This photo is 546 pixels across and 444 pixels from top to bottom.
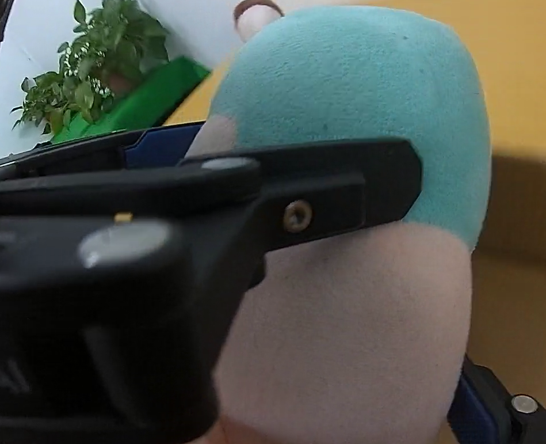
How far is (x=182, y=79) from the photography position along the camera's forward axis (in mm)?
1017

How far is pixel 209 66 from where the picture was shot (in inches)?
39.54

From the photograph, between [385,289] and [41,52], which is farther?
[41,52]

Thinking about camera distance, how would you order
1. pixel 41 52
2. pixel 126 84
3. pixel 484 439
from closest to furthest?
pixel 484 439 < pixel 126 84 < pixel 41 52

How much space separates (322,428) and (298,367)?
0.02 metres

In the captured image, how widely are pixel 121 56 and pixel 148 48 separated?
0.338 feet

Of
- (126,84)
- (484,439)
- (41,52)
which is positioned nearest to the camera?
(484,439)

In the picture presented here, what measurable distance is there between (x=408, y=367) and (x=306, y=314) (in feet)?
0.09

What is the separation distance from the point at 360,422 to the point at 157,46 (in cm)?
113.1

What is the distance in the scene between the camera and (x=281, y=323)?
3.33 inches

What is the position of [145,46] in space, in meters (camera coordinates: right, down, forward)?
(-0.390, -0.528, 0.934)

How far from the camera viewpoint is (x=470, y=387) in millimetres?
81

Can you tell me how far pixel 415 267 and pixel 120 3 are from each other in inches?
43.05

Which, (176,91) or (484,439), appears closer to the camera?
(484,439)

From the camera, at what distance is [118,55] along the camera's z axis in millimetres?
879

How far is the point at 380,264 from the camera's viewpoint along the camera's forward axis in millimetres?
80

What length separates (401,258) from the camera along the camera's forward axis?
80 millimetres

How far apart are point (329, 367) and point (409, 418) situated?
0.03 m

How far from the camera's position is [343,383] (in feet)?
0.26

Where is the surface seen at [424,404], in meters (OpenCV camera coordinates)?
(0.038, 0.047, 0.076)

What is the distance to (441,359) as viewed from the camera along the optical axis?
7.8 cm

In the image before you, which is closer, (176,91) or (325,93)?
(325,93)

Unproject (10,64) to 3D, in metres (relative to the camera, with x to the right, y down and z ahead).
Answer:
(-1.593, -0.951, 1.540)
